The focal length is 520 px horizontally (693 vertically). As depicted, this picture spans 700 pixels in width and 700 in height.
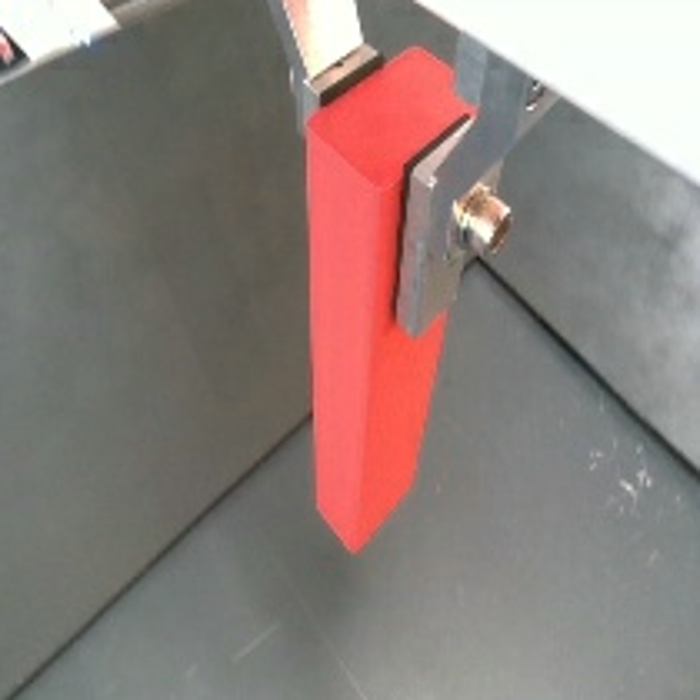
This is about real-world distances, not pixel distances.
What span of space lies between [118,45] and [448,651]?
1.039 ft

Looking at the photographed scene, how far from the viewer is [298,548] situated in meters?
0.328

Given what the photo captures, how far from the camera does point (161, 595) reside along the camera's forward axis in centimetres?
30.9

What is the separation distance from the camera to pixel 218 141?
31.5 centimetres

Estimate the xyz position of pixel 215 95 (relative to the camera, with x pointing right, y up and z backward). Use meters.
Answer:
(-0.081, 0.114, -0.312)

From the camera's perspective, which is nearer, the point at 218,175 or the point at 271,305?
the point at 218,175

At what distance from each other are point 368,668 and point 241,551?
93 millimetres

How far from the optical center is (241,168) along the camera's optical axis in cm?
32.5

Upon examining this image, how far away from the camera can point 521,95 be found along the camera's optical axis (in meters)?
0.094

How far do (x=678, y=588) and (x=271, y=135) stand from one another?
1.121ft

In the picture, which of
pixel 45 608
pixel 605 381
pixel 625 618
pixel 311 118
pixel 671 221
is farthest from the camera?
pixel 605 381

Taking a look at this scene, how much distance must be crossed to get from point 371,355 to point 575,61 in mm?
86

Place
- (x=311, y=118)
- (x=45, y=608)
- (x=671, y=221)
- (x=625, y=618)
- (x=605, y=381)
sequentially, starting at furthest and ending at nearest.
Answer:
(x=605, y=381) → (x=671, y=221) → (x=625, y=618) → (x=45, y=608) → (x=311, y=118)

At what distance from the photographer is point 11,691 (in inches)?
10.74

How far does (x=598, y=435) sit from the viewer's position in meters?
0.383

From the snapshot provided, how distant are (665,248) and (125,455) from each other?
380 millimetres

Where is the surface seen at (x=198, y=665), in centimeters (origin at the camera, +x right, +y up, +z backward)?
(-8.6, -13.5, -29.2)

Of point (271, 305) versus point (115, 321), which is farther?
point (271, 305)

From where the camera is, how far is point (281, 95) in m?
0.337

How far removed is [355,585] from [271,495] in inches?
2.76

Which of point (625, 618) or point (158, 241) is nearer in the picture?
point (158, 241)

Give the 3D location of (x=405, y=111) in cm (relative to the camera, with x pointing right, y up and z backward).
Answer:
(1.3, 4.4, -12.9)

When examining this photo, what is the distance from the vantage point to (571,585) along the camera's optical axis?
1.081ft
